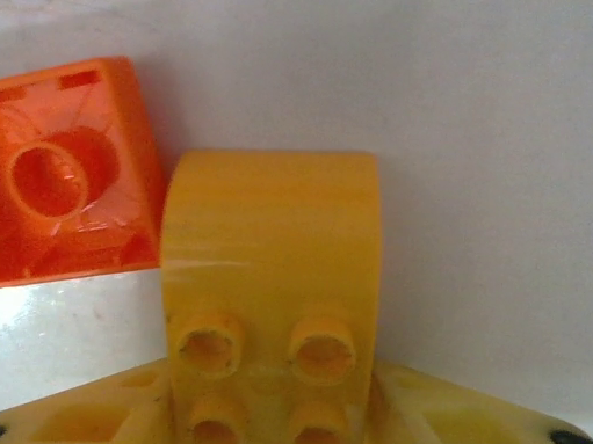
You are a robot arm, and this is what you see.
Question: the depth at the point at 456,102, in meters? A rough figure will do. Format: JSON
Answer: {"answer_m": 0.07}

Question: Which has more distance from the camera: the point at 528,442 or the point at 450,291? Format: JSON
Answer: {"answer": "point at 450,291"}

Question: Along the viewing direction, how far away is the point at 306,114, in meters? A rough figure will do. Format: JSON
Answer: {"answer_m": 0.07}

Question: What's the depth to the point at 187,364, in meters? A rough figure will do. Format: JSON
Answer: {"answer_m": 0.07}

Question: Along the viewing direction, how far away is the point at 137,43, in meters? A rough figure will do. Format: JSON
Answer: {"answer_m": 0.07}

